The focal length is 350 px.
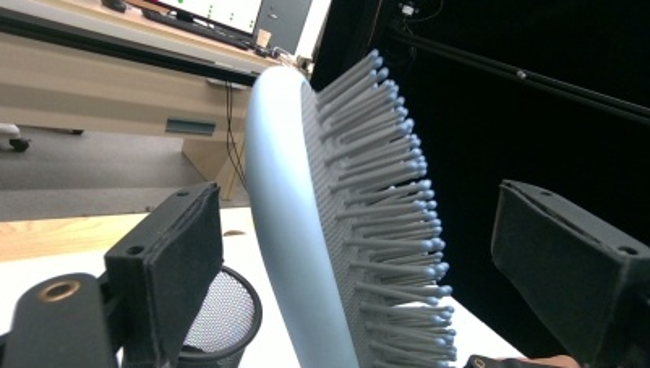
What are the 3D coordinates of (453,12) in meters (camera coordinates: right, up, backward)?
(0.460, 0.619, -1.258)

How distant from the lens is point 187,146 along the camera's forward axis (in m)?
2.071

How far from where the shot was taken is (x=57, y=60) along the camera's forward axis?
3.576 feet

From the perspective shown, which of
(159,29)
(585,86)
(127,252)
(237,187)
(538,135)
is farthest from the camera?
(237,187)

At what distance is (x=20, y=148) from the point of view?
1.527 metres

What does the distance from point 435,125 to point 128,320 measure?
139.7cm

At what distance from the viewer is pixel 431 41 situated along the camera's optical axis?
129.8 centimetres

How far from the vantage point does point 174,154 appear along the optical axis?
2052 millimetres

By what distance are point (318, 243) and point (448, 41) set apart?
1.371 m

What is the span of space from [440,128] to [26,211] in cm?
154.7

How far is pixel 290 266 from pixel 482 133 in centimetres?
127.2

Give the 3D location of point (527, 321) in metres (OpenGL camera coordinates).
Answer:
(0.642, -0.437, -1.122)

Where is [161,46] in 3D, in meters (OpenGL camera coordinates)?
(-0.578, 0.486, -1.221)

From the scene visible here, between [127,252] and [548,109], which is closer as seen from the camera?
[127,252]

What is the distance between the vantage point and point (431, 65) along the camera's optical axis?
135.8cm

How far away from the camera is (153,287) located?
64 millimetres

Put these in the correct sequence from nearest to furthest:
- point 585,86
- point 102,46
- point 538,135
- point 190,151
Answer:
point 102,46 < point 585,86 < point 538,135 < point 190,151

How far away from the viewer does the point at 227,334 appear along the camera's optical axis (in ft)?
0.829

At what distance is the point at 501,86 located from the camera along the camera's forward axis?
1.146 metres

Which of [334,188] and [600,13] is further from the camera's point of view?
[600,13]

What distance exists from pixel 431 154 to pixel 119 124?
1206 millimetres

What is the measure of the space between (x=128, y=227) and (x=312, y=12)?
541.9 centimetres

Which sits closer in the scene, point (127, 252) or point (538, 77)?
point (127, 252)
